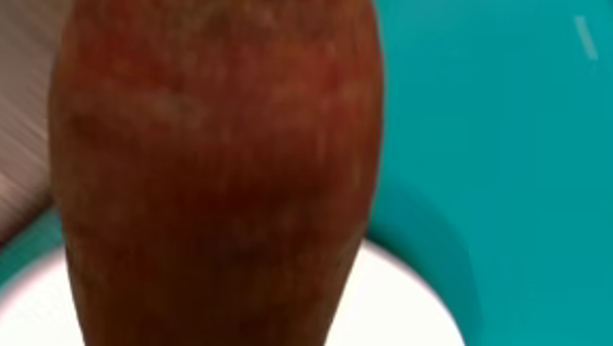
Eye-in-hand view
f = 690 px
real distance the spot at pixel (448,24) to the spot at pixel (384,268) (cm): 8
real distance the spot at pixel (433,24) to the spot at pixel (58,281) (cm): 14
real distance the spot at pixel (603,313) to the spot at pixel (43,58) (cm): 23
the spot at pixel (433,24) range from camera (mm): 207
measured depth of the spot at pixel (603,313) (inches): 11
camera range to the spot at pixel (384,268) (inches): 9
